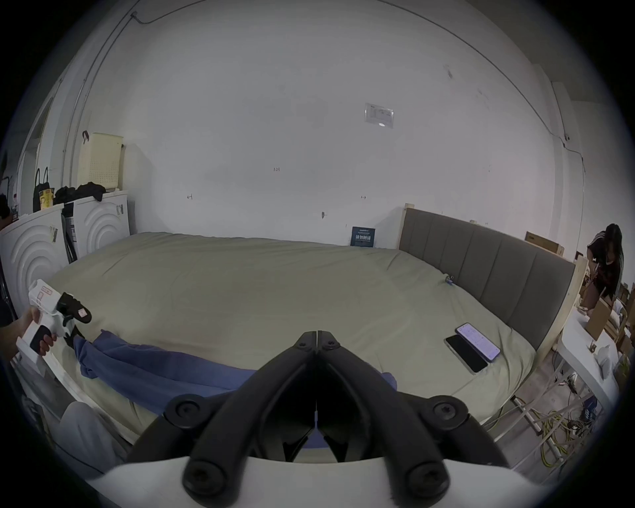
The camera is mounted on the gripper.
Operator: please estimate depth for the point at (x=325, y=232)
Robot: ~51.4 inches.
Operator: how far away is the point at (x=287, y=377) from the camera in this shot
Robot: ~2.6 inches.
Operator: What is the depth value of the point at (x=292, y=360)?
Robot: ~3.0 inches.
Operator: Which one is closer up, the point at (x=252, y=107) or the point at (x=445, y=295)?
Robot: The point at (x=445, y=295).
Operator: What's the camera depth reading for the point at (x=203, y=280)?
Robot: ~22.9 inches.
